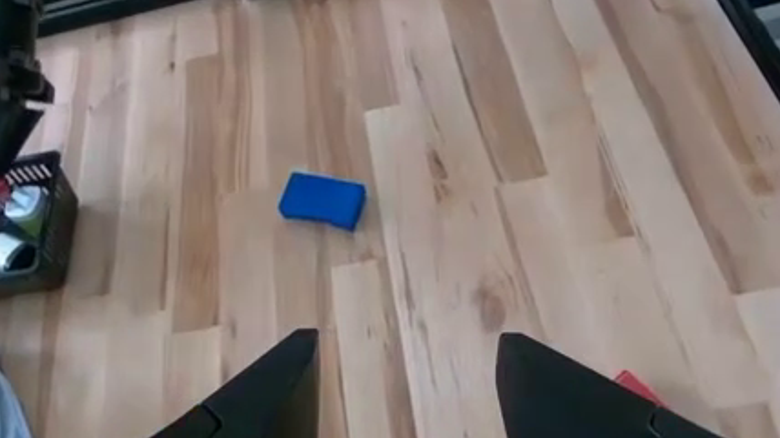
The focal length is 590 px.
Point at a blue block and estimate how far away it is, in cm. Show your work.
Pixel: (321, 198)
Opposite edges: (285, 192), (362, 208)
Size in the image = sqrt((362 - 285)**2 + (208 - 192)**2) = 79 px
Real size ~ 6.3 cm
Distance from the camera = focal length * real size / size in the image = 590 * 6.3 / 79 = 47.1 cm
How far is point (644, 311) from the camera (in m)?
0.392
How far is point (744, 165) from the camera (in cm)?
42.7
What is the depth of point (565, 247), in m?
0.422
